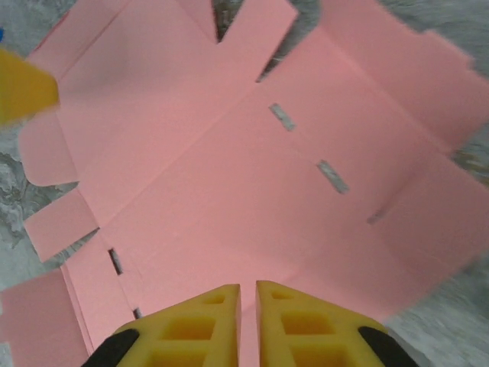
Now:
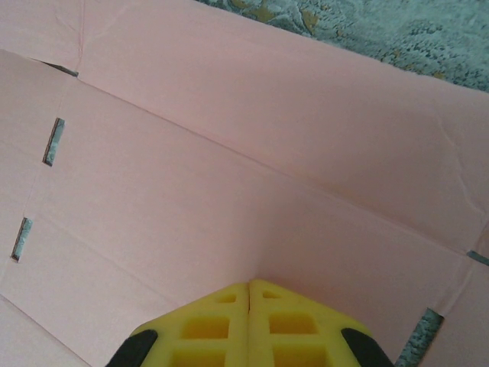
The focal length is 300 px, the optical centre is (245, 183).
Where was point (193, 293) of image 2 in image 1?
[205, 195]
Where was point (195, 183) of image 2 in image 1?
[208, 135]
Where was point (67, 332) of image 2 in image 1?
[131, 232]
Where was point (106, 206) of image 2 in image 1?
[159, 154]
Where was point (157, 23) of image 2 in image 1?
[192, 58]
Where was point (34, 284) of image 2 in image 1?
[114, 206]
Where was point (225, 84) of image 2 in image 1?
[225, 83]
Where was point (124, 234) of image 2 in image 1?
[168, 168]
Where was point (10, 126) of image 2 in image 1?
[109, 119]
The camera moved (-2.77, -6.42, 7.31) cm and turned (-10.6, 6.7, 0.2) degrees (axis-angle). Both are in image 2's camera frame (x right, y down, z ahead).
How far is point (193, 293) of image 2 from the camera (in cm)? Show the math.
In image 1: (205, 195)
Lens distortion: small
Corrected for the turn = (205, 195) rotated by (10.6, -6.7, -0.2) degrees = (168, 139)
Parallax in y = 139 − 293 = -154 px
Pixels from centre = 139 − 183 = -44 px
Depth = (focal length × move down − pixels from centre × move ahead) / parallax = (300 × (-6.42) − (-44) × 7.31) / (-154) = (-1926 − (-321.64)) / (-154) = -1604.36 / (-154) = 10.4 cm
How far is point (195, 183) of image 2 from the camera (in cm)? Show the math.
In image 1: (208, 135)
Lens distortion: small
Corrected for the turn = (208, 135) rotated by (10.6, -6.7, -0.2) degrees = (169, 74)
Parallax in y = 74 − 183 = -109 px
Pixels from centre = 74 − 183 = -109 px
Depth = (focal length × move down − pixels from centre × move ahead) / parallax = (300 × (-6.42) − (-109) × 7.31) / (-109) = (-1926 − (-796.79)) / (-109) = -1129.21 / (-109) = 10.4 cm
